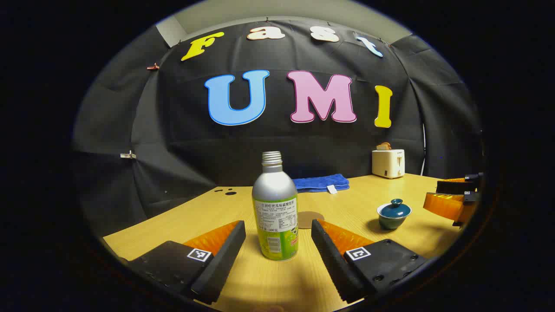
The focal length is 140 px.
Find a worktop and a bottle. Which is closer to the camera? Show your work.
Worktop: at (182, 225), depth: about 28.1 cm
Bottle: at (276, 216), depth: about 16.7 cm
Comparison: 16.7 < 28.1
Answer: bottle
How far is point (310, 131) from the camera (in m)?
0.644
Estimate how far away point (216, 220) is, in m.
0.339
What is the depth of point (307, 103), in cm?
60.6
